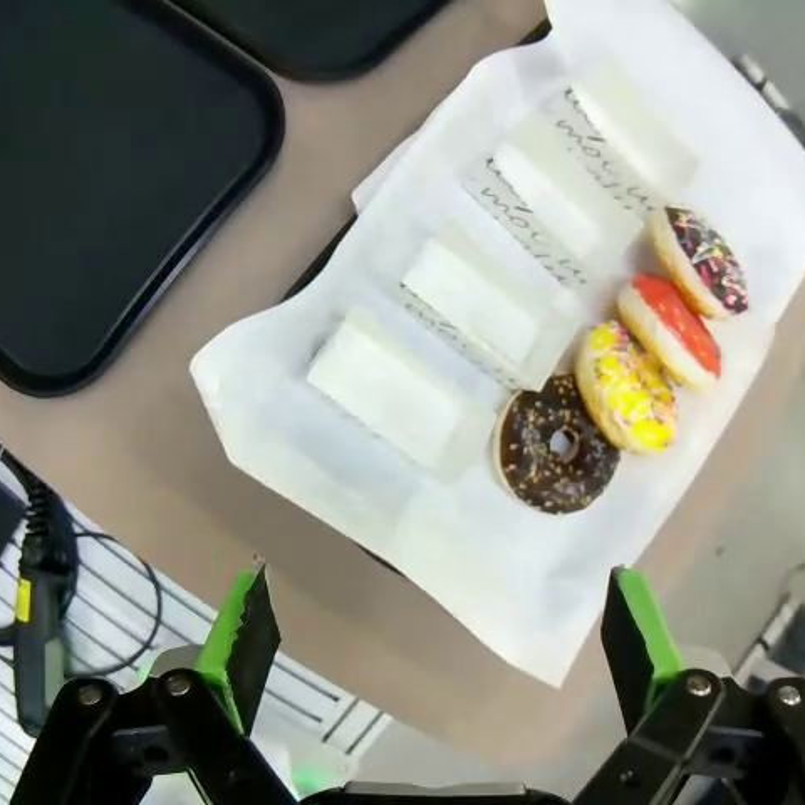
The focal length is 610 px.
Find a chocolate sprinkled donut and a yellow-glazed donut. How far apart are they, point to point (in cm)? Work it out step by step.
Chocolate sprinkled donut: pixel (554, 457), depth ≈ 38.5 cm
Yellow-glazed donut: pixel (624, 389), depth ≈ 36.6 cm
Gap across the image ≈ 6.0 cm
Depth gap = 38.5 − 36.6 = 1.9 cm
Straight-line distance = √(gap across the image² + depth gap²) = √(6.0² + 1.9²) = 6.3 cm
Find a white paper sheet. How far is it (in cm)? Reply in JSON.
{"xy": [520, 574], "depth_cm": 39.7}
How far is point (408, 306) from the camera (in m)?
0.37
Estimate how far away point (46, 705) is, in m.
0.44
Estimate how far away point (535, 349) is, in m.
0.38
